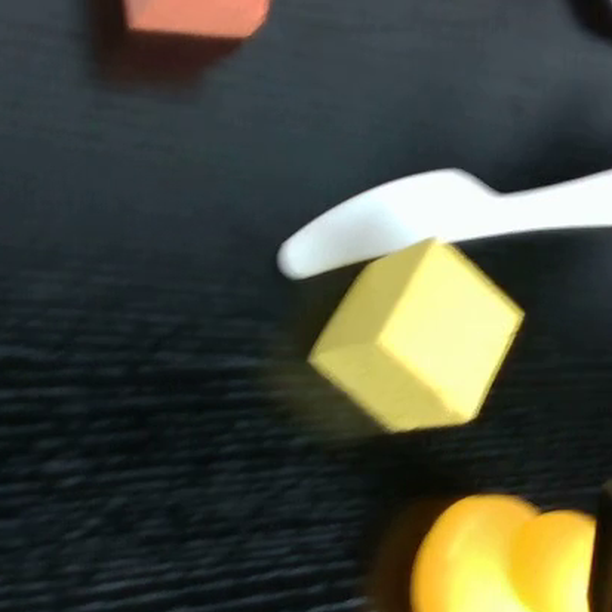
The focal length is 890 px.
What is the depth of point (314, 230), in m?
0.255
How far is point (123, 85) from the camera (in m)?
0.243
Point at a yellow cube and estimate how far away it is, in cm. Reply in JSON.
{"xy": [417, 338], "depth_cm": 22.3}
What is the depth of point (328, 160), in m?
0.269
